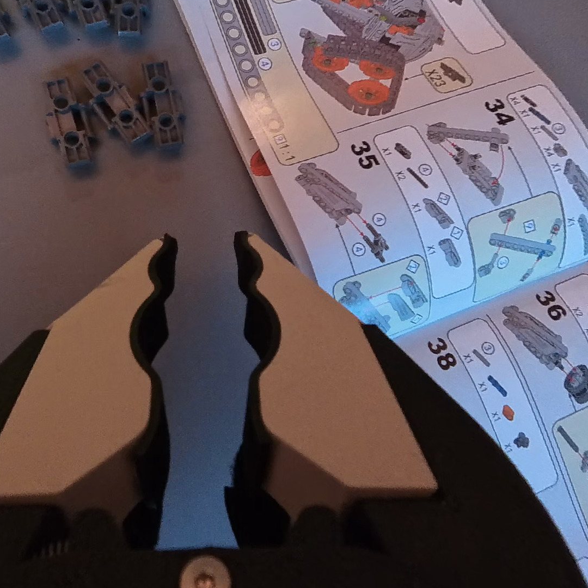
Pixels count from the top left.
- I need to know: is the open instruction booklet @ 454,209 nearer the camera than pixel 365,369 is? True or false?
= False
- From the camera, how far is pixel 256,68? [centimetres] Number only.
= 18.5
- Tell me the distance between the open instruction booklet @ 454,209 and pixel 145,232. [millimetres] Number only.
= 119
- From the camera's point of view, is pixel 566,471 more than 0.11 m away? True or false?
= True
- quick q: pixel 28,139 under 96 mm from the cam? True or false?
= False
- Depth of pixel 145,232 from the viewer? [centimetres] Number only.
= 16.9
